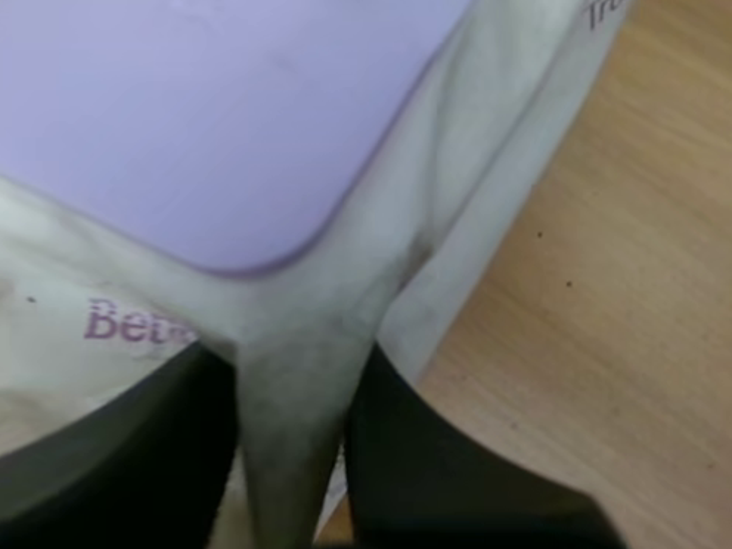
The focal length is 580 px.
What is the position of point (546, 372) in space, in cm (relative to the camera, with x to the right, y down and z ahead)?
(4.8, 2.6, 15.5)

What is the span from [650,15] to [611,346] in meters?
0.117

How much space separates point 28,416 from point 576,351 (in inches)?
5.21

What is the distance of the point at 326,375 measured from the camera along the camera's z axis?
0.322 ft

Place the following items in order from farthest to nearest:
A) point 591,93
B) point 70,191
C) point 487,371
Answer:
point 591,93 → point 487,371 → point 70,191

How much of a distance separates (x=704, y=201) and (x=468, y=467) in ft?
0.487

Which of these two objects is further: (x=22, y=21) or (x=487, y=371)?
(x=487, y=371)

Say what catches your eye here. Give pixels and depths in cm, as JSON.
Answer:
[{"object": "lid", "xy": [197, 65], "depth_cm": 8.0}, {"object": "pack", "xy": [3, 331], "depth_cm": 10.5}]

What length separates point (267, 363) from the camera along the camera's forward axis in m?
0.093

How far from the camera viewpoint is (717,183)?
0.175 m

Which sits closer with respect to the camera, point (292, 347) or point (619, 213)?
point (292, 347)

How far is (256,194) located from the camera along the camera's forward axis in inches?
3.07

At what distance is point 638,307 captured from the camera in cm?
16.2

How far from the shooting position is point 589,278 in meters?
0.163

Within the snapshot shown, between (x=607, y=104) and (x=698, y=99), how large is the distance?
31 millimetres

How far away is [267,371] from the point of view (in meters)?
0.094

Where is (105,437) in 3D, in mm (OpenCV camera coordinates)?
(-32, 20, 70)

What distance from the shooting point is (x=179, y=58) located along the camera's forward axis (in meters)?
0.081
